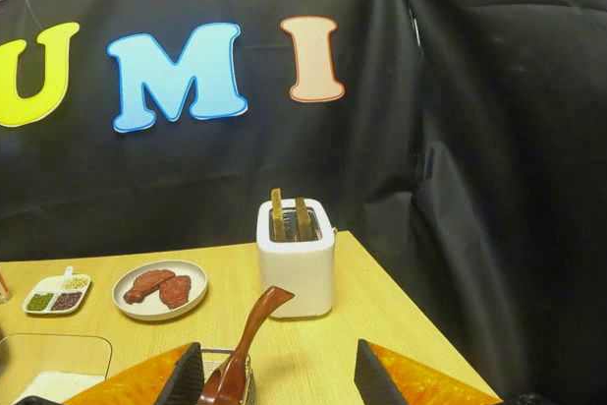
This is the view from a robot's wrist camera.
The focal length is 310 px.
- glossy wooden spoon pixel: (246, 348)
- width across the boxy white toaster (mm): 114
